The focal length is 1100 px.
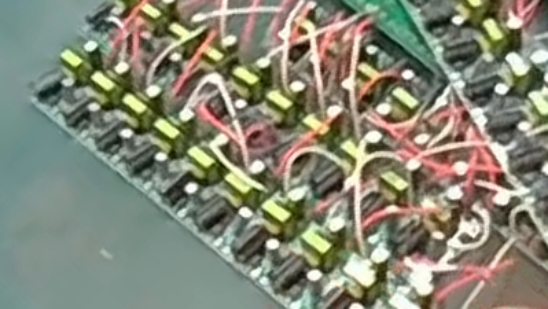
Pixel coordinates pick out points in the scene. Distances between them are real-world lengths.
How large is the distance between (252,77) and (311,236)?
0.087 meters

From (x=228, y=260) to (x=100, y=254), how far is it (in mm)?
49

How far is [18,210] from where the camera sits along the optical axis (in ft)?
1.421

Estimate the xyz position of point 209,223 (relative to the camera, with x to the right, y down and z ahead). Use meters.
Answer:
(-0.024, 0.026, 0.418)

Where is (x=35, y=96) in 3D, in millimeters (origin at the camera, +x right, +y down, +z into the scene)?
(-101, -25, 469)

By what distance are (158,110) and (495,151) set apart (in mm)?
139

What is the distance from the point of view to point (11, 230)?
1.402 feet

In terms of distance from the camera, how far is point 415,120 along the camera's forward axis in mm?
434

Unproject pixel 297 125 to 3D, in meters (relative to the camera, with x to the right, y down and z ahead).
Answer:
(0.009, -0.011, 0.436)

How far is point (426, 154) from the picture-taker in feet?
1.371

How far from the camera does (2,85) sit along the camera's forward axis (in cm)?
47.5

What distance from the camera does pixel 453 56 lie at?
43.8 cm

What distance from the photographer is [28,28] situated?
1.638 ft

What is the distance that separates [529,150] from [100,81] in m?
0.179

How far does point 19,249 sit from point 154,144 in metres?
0.064

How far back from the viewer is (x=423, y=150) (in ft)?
1.376

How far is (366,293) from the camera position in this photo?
15.17 inches
